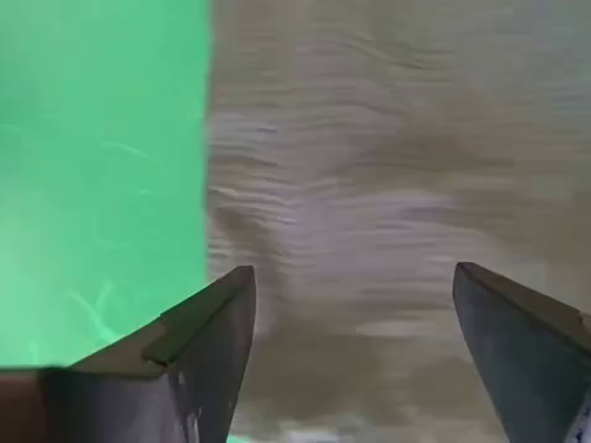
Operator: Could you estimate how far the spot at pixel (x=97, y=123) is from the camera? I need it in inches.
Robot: 9 in.
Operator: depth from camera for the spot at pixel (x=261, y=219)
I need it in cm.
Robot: Close to 23 cm.
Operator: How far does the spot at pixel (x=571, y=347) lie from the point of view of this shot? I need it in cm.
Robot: Around 6 cm.
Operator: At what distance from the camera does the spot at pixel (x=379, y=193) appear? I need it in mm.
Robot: Roughly 230 mm from the viewpoint.
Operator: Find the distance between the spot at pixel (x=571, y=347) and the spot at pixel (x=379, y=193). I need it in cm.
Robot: Somewhere around 17 cm.
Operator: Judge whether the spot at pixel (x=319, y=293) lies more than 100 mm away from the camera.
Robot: yes
